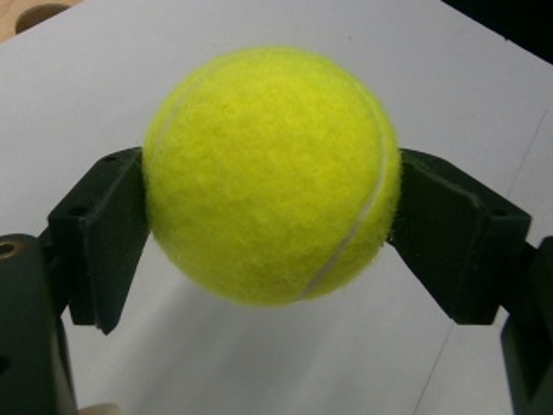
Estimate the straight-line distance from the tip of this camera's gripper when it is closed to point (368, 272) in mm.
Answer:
115

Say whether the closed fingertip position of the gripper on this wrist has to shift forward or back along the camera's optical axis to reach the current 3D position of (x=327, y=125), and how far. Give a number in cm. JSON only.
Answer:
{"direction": "back", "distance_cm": 3.5}

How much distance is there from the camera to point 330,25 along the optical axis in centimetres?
29.4

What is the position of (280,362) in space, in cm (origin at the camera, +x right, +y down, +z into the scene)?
(0.2, 7.0, 17.0)

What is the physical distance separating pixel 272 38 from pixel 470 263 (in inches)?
9.57

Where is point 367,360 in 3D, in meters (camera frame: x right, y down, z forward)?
(0.042, 0.072, 0.180)

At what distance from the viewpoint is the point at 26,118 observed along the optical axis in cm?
19.3

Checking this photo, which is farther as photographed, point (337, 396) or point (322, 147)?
point (337, 396)

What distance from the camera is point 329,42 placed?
0.284 metres

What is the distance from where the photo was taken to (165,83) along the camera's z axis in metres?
0.227

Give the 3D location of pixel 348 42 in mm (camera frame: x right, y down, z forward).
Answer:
(54, -125, 289)

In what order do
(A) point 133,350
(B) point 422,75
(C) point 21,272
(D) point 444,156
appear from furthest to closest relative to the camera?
(B) point 422,75 > (D) point 444,156 > (A) point 133,350 > (C) point 21,272

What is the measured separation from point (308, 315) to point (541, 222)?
0.169 meters

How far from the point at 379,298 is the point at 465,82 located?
0.195m

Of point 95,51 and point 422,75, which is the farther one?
point 422,75

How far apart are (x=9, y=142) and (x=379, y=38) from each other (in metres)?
0.266

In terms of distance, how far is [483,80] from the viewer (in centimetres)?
30.2

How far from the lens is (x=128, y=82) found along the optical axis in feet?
0.724

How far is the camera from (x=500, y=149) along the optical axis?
0.888ft

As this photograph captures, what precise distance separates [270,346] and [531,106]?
272 mm

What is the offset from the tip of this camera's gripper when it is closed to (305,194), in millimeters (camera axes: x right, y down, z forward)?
(10, 2, -33)

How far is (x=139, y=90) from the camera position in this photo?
220 millimetres

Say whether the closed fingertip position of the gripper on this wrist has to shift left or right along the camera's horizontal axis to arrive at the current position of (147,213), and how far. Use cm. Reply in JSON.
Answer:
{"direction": "left", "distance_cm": 3.1}

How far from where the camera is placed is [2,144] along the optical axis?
0.598ft

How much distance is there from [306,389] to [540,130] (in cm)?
25.5

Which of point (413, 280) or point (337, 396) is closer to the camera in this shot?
point (337, 396)

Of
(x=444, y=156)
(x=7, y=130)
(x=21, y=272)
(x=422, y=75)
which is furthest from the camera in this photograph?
(x=422, y=75)
